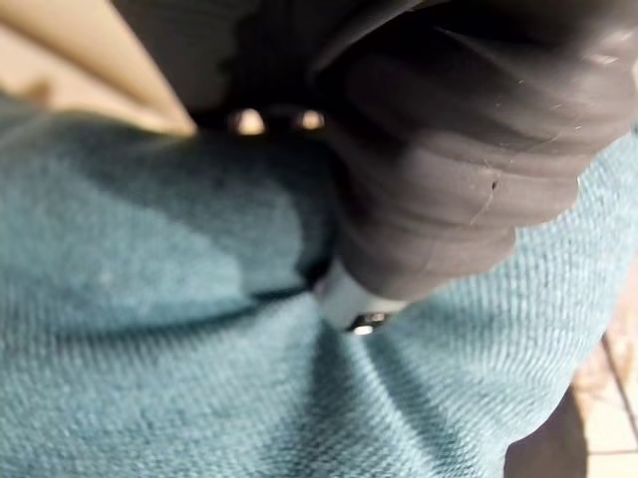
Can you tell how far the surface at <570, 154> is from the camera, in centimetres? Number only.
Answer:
6.3
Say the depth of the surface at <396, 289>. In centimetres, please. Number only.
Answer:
8.3
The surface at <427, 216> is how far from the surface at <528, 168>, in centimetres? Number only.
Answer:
2.2
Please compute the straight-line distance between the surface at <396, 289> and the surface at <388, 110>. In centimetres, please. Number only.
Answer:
4.3
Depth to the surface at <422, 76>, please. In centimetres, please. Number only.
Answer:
6.1
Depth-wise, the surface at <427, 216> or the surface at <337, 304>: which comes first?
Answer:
surface at <427, 216>
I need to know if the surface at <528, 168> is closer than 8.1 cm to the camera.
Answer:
yep
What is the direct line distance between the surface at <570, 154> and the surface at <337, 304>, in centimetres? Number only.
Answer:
6.7
